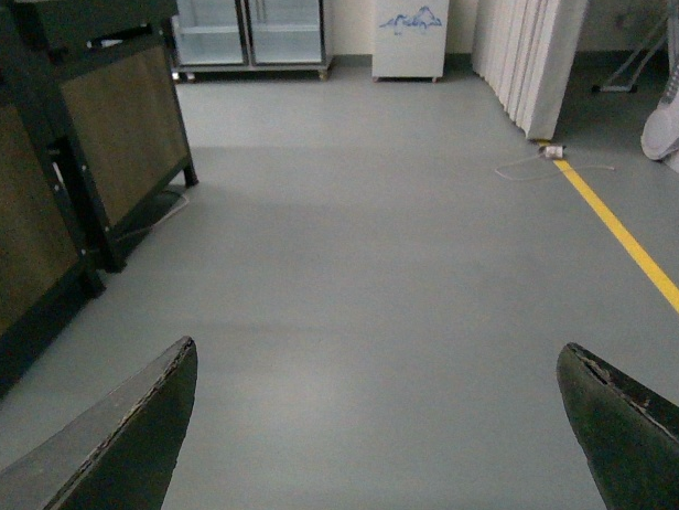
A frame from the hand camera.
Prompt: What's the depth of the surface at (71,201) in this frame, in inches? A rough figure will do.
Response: 47 inches.

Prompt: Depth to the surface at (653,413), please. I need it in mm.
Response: 74 millimeters.

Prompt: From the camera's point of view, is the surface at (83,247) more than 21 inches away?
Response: Yes.

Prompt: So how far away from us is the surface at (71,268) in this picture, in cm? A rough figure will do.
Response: 118 centimeters.

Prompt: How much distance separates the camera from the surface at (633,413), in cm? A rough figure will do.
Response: 8 centimeters.

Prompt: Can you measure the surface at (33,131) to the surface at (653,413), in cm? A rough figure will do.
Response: 128 centimeters.

